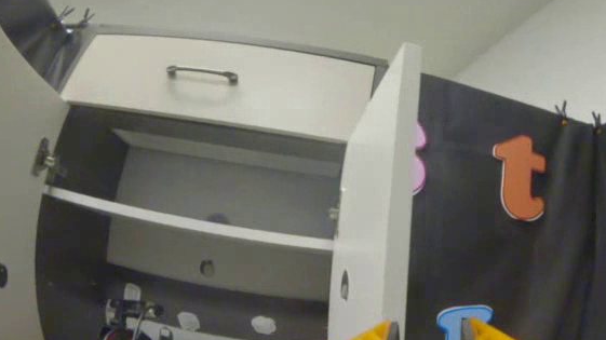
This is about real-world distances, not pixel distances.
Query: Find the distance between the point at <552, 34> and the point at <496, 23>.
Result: 0.51 metres
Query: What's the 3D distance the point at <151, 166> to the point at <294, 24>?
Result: 1.90 metres
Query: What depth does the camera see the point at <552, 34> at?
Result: 1.41 metres
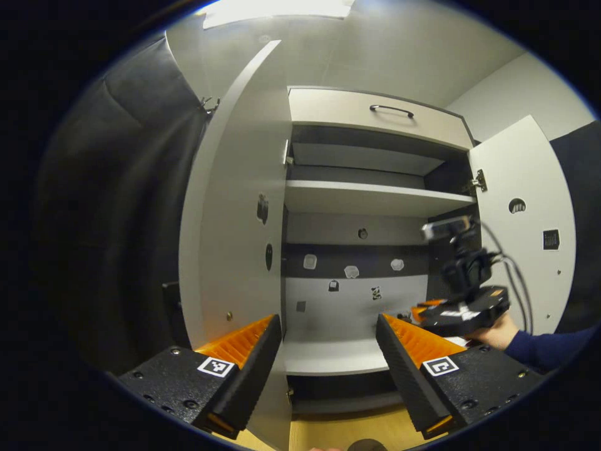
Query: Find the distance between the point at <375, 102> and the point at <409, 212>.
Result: 0.36 metres
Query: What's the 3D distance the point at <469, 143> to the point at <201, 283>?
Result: 0.59 metres
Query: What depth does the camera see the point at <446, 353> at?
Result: 0.06 metres
